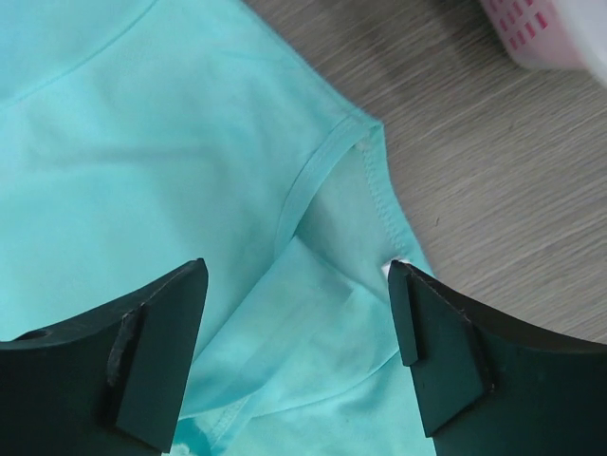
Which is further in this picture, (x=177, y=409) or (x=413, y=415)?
(x=413, y=415)

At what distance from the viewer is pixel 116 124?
0.716 ft

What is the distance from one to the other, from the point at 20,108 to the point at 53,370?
22.6 cm

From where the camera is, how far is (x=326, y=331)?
0.736ft

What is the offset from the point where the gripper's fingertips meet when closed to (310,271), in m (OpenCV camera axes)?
(0.006, 0.008, 0.072)

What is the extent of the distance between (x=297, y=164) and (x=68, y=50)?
0.493 feet

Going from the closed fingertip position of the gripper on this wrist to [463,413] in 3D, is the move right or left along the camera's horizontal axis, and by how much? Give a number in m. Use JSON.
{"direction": "right", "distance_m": 0.039}

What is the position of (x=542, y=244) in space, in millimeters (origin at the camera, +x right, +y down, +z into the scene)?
(137, 10, 213)

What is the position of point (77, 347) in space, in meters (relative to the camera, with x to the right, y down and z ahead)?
(-0.042, 0.022, 0.067)

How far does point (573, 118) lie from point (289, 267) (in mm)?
181

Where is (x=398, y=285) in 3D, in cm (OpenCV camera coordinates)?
(3.6, 2.2, 14.2)

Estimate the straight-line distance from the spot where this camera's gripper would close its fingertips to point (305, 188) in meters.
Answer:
0.078

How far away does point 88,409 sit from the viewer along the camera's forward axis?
7.1 centimetres

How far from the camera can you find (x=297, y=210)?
218mm

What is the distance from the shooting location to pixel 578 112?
0.205 meters

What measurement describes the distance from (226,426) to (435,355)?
178 mm

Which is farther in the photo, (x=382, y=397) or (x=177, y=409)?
(x=382, y=397)

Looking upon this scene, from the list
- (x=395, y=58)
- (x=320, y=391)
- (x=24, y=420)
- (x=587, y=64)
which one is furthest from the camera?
(x=320, y=391)

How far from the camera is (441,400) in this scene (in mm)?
98

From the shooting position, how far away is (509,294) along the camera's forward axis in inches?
8.54

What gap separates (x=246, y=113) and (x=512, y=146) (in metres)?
0.153

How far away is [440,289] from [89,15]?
24.0cm

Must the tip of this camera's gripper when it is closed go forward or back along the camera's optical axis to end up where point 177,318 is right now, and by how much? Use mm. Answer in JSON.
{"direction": "back", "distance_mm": 31}

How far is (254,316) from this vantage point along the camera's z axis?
0.225 m

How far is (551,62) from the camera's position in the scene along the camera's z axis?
16.1 cm

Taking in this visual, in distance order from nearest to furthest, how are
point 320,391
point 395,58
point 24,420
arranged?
1. point 24,420
2. point 395,58
3. point 320,391

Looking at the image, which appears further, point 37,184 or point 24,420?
point 37,184
